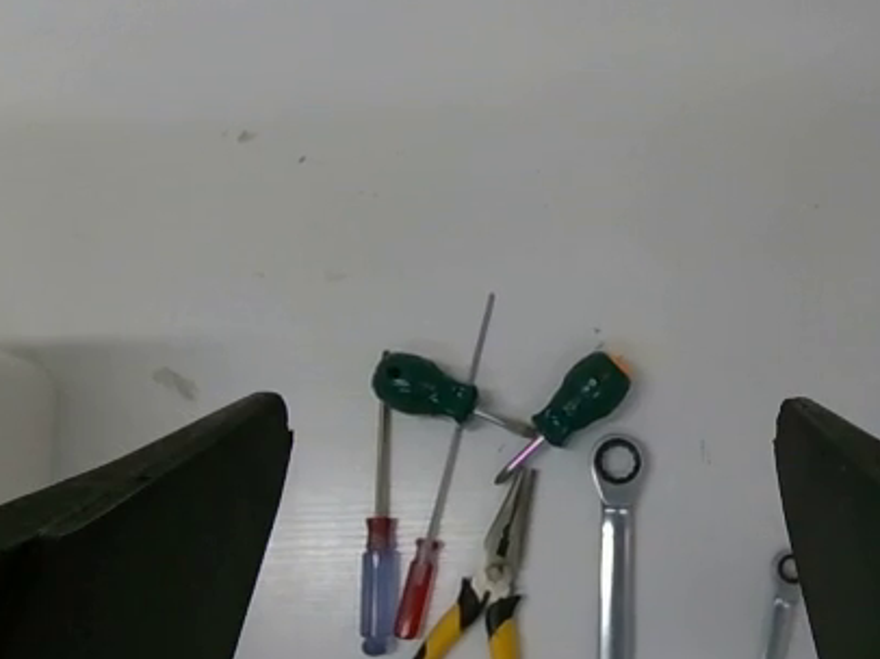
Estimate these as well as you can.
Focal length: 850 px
[request] To switch this shot from landscape to portrait, suppose you rotate it a quarter turn to the left, counterclockwise. Would the red-handled screwdriver at (419, 588) then sit below or above the long silver wrench at (612, 638)?
[reply] Below
[request] A curtain drawn across the picture starting from the left side would cover which first, the red-handled screwdriver at (419, 588) or the long silver wrench at (612, 638)?
[reply] The red-handled screwdriver
